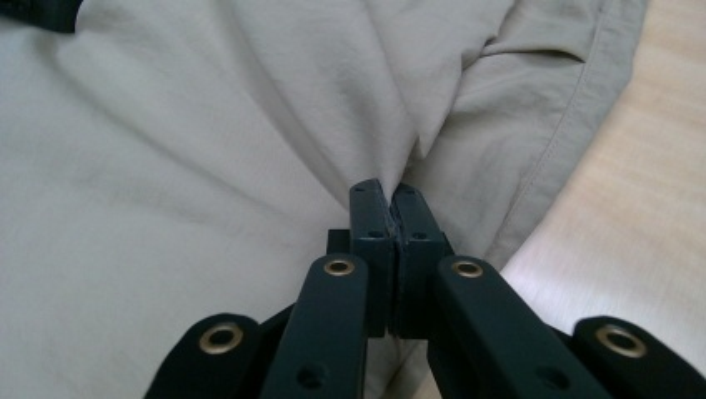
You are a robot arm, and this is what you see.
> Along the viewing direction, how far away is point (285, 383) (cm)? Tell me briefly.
From the lens, point (285, 383) is about 4.7cm away.
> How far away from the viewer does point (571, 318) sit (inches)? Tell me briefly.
In this image, the depth of point (571, 318) is roughly 4.1in.
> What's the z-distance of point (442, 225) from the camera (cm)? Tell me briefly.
From the lens, point (442, 225) is about 10.0cm away.
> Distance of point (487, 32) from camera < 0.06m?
No
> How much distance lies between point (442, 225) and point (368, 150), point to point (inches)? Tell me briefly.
The straight-line distance between point (442, 225) and point (368, 150) is 1.2in.
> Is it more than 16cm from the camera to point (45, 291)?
No
